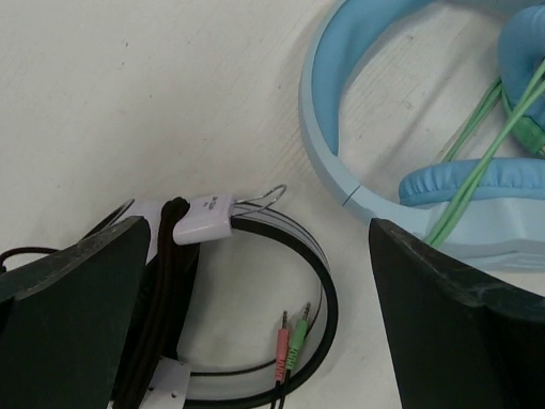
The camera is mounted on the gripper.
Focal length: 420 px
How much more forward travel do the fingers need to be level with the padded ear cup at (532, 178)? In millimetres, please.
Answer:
46 mm.
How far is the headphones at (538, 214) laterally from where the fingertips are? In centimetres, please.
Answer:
Right: 13.1 cm.
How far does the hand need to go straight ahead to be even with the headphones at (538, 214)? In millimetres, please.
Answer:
31 mm.
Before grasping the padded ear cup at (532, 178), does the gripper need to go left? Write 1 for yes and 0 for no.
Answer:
0
